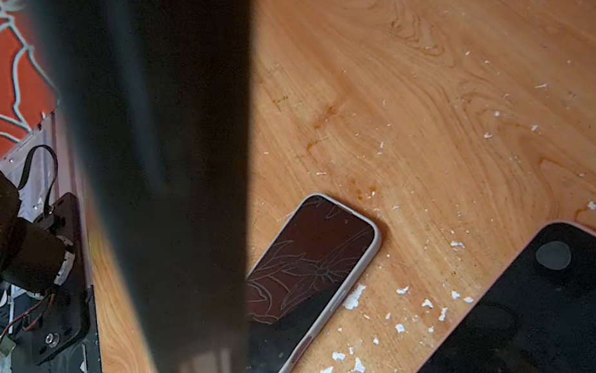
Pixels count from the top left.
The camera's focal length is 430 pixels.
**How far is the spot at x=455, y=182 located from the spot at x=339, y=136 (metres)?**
0.108m.

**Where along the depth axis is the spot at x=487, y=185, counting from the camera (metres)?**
0.305m.

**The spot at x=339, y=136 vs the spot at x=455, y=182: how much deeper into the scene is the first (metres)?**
0.069m.

